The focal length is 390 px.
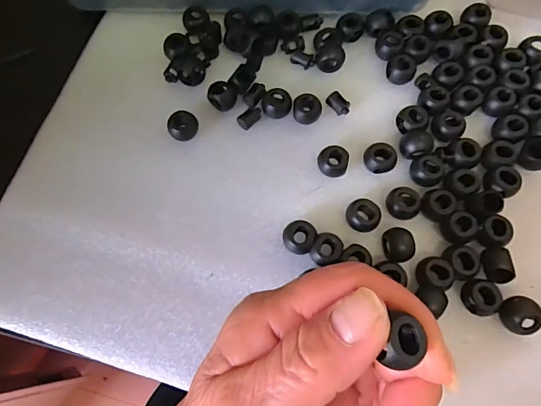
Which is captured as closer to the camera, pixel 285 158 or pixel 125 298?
pixel 125 298

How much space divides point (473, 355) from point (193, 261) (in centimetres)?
15.8

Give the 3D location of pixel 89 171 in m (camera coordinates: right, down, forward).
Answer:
(-0.126, -0.022, 0.265)

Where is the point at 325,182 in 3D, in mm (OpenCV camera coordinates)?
(34, -13, 245)

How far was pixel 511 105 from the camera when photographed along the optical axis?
0.25 metres

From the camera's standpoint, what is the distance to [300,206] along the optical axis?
9.44 inches

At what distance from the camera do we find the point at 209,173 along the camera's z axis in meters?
0.25

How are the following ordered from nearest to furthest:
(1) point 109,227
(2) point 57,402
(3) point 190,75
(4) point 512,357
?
(4) point 512,357 < (1) point 109,227 < (3) point 190,75 < (2) point 57,402

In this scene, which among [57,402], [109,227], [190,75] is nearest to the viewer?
[109,227]

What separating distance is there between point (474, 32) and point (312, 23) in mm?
108

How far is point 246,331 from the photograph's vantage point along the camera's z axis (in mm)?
145

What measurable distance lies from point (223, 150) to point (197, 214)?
1.91 inches

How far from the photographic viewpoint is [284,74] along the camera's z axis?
0.27 m

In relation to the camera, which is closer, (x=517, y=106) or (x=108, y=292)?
(x=108, y=292)

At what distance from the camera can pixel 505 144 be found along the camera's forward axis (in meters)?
0.24

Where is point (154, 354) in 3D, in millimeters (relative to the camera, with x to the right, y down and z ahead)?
(-63, 82, 211)

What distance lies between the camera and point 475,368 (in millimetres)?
211

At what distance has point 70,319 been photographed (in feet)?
0.73

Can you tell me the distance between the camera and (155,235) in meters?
0.24

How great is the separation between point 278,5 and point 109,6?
5.59 inches

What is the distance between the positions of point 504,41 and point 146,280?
0.28m

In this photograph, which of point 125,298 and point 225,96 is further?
point 225,96

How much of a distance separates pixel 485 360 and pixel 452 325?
0.073ft
